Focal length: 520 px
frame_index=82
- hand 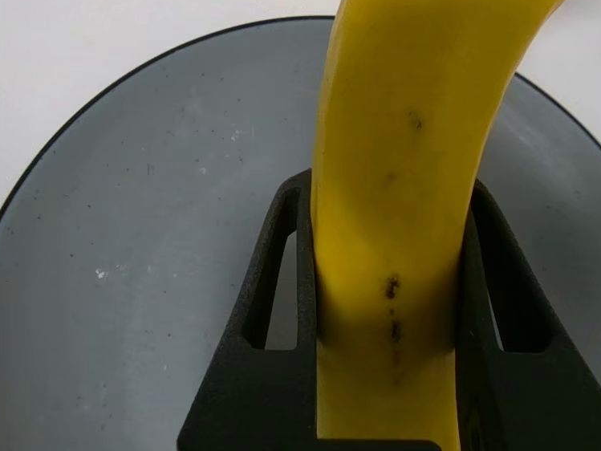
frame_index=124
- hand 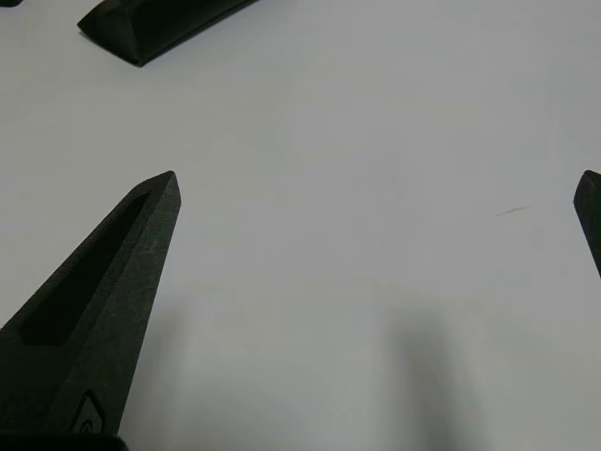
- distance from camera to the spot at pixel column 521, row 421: 17 cm
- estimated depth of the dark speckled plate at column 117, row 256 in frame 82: 18 cm
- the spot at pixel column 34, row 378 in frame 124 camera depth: 7 cm
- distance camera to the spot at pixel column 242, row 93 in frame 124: 32 cm
